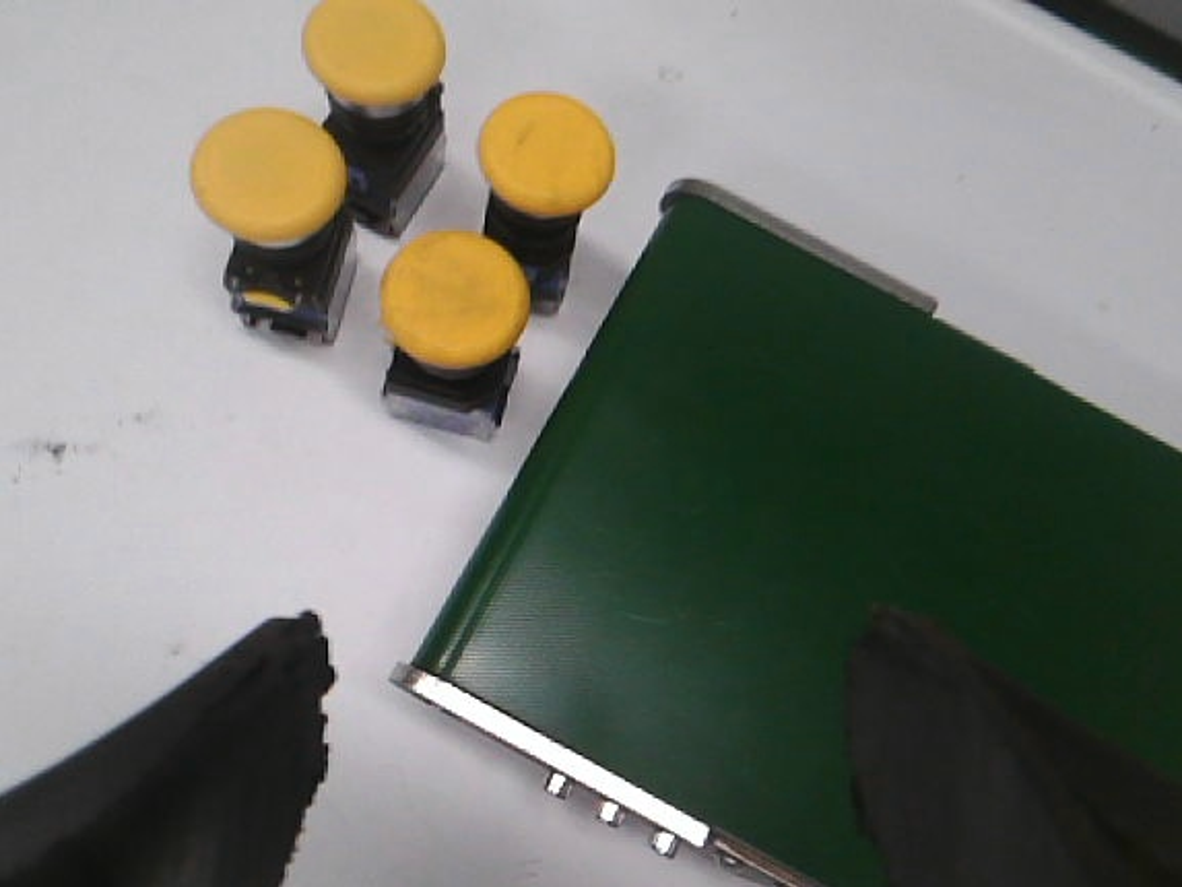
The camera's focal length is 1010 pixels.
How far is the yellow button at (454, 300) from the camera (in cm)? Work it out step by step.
Real size ~ 3.7 cm
Edge pixels: (382, 300), (529, 300)
Apparent size = 529 - 382 = 147 px
Depth = focal length * real size / apparent size = 1010 * 3.7 / 147 = 25.4 cm
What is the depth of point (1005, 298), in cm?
36.9
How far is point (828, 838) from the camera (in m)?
0.24
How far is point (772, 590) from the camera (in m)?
0.25
